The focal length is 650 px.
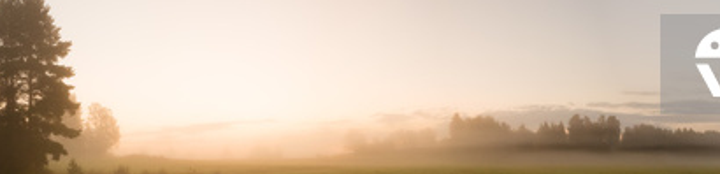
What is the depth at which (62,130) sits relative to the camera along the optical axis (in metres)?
58.2

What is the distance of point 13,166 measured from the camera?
5405 cm

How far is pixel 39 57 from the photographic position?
57204mm

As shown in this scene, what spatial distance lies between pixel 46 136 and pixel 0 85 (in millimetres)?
5611

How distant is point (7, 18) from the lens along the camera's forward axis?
56.0m

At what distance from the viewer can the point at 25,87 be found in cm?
5678

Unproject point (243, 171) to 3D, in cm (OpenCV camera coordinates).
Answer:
(-1420, 1028, 8016)

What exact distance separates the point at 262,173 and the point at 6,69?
102 ft

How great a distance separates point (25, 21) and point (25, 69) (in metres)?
4.11

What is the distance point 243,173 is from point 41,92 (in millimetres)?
25939

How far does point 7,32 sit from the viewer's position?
5613 centimetres

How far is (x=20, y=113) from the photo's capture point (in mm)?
55815

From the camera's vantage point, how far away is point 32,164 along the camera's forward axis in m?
55.5

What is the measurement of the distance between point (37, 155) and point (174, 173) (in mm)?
16333

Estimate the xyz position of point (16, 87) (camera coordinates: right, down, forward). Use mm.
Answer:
(-29091, -28, 56141)

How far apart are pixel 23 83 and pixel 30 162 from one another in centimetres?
687

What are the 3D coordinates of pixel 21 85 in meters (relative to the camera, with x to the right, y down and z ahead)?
(-28.84, -0.18, 56.50)

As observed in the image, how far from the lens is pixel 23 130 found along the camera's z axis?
55.4 meters
